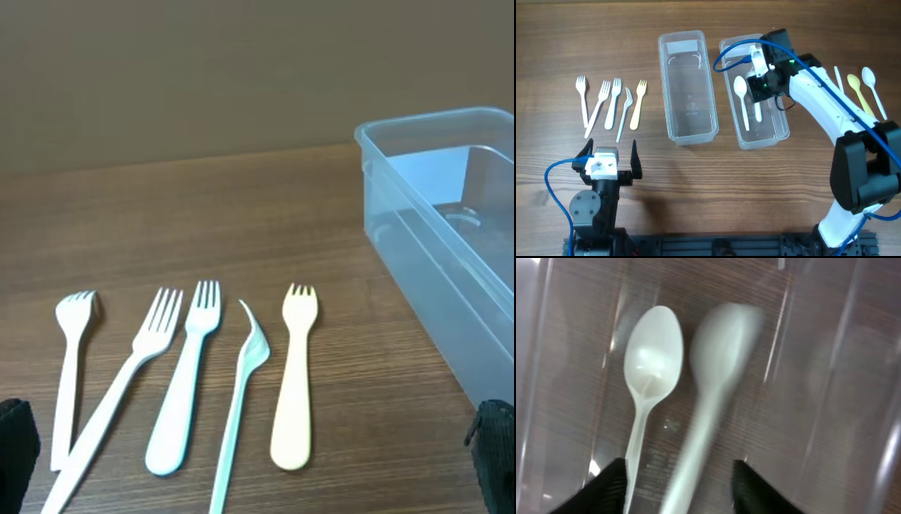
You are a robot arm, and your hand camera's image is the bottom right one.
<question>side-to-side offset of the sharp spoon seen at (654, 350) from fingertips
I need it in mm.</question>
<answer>left: 14</answer>
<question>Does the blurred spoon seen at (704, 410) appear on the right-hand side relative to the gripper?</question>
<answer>yes</answer>
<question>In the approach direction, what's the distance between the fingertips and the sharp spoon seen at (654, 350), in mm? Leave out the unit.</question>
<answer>54</answer>
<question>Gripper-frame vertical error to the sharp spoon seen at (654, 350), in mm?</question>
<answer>up: 35</answer>
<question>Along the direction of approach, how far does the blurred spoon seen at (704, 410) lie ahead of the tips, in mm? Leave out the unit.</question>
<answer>71</answer>
